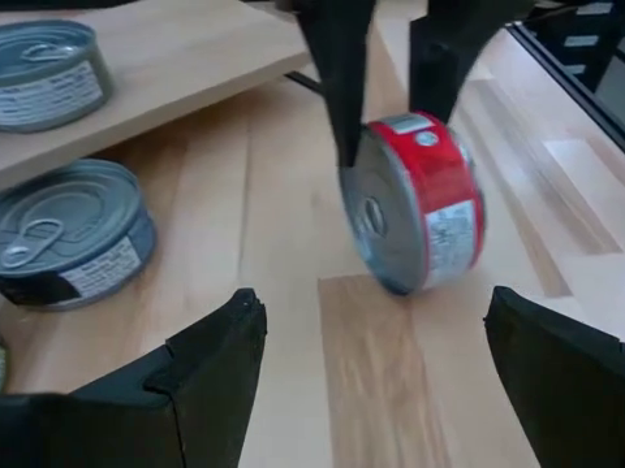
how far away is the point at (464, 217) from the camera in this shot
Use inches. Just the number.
6.5
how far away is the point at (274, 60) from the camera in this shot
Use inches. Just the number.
12.2
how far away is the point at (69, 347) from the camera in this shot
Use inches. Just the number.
8.2
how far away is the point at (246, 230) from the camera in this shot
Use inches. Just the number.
10.1
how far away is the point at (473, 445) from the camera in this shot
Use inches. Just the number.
6.6
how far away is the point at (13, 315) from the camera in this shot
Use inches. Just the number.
8.8
